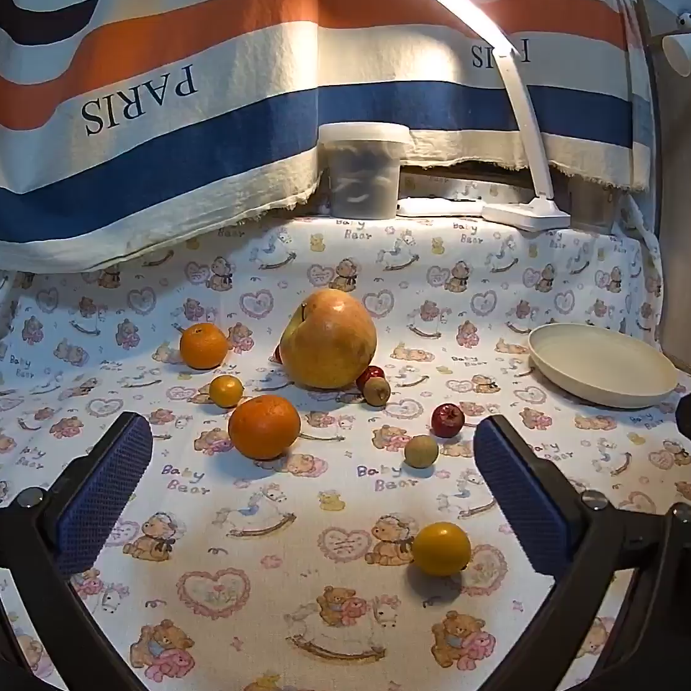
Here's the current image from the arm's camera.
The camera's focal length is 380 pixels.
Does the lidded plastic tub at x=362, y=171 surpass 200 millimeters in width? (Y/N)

N

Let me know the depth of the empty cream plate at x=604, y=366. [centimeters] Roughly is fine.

Approx. 34 centimeters

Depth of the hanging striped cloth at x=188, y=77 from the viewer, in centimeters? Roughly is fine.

Approx. 32 centimeters

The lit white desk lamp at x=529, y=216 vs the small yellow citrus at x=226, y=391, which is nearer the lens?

The small yellow citrus

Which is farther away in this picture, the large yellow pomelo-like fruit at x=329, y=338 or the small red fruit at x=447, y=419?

The large yellow pomelo-like fruit

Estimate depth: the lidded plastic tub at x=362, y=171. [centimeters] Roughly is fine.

Approx. 39 centimeters

